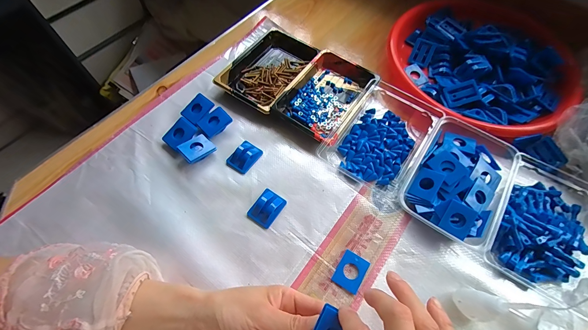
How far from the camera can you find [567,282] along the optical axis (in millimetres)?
325

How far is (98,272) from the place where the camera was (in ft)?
0.847

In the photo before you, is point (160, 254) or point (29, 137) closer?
point (160, 254)

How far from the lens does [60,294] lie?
0.785 feet

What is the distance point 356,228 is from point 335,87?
0.238 m

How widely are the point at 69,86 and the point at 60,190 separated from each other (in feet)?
3.674

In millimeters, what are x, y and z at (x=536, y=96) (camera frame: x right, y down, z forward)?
(367, -105, 421)

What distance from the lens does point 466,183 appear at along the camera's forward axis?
1.147 ft

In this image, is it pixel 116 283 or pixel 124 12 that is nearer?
pixel 116 283

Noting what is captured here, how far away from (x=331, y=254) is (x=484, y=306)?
0.159 meters

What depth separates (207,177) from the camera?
15.07 inches

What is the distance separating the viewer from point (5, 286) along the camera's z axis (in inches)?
9.57

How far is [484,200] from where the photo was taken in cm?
35.0

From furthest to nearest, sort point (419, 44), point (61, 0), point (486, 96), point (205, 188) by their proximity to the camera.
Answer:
point (61, 0) > point (419, 44) > point (486, 96) > point (205, 188)

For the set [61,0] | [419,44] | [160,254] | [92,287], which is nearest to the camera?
[92,287]

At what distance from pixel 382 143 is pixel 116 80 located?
1053mm

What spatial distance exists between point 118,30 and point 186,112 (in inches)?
35.46

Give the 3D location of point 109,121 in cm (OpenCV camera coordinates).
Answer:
(-28.3, -6.6, 42.4)

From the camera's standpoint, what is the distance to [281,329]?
0.246 m

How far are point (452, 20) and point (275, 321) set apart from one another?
1.874 ft

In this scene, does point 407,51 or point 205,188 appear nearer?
point 205,188

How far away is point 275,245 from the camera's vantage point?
34.3cm

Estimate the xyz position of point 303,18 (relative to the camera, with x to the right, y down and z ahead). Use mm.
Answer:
(19, -293, 553)
